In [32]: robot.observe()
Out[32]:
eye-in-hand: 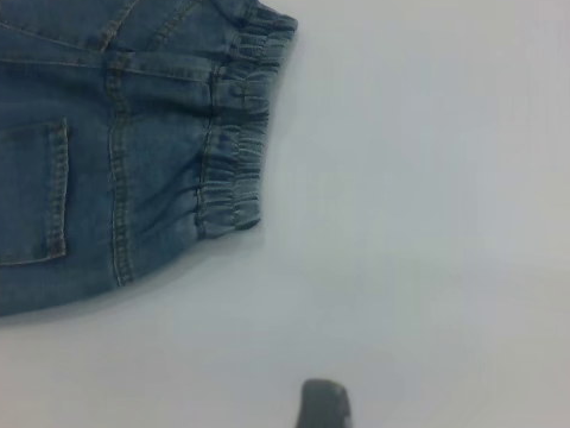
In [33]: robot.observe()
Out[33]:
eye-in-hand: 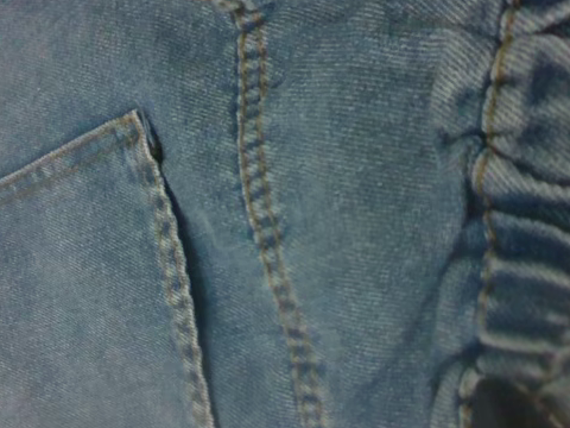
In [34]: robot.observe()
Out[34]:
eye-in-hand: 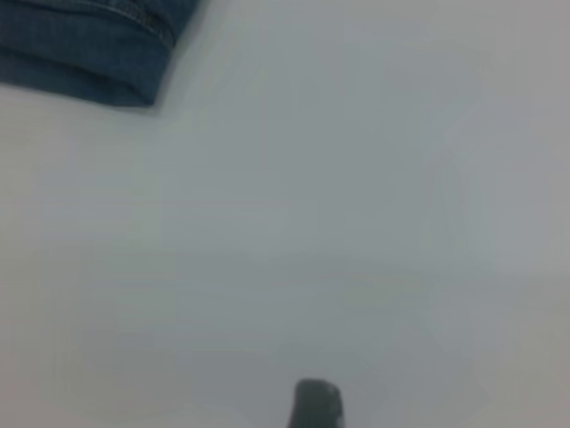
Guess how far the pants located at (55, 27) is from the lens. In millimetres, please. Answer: Roughly 532 mm from the viewpoint.
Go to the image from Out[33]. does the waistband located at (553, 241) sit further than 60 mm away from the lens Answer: Yep
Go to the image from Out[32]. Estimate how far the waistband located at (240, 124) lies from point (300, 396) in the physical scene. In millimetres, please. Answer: Around 199 mm, point to point.
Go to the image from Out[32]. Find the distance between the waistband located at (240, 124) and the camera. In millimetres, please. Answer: Its depth is about 515 mm.
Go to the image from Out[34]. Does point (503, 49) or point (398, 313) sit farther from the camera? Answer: Looks like point (503, 49).
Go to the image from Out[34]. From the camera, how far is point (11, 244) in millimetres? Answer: About 465 mm from the camera.
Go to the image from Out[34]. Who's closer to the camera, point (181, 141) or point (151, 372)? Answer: The nearer one is point (151, 372).
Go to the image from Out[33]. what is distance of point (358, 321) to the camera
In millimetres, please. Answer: It's roughly 150 mm from the lens.
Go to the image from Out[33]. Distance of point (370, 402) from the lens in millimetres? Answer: 151 mm, roughly.
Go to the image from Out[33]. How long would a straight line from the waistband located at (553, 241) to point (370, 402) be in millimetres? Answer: My estimate is 51 mm.
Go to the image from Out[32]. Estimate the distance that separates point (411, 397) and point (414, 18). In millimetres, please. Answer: approx 321 mm
